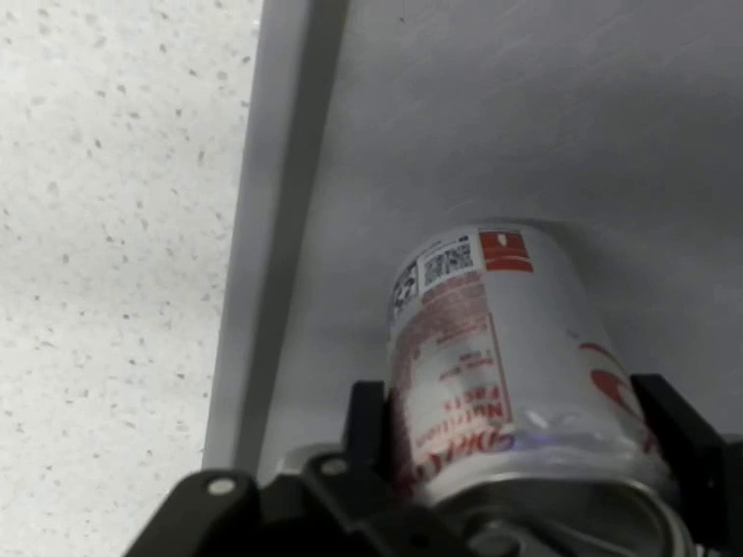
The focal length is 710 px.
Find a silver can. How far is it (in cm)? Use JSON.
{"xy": [527, 457], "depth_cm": 12.5}
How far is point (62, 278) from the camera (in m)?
0.235
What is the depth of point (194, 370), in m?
0.256
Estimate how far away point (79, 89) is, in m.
0.200
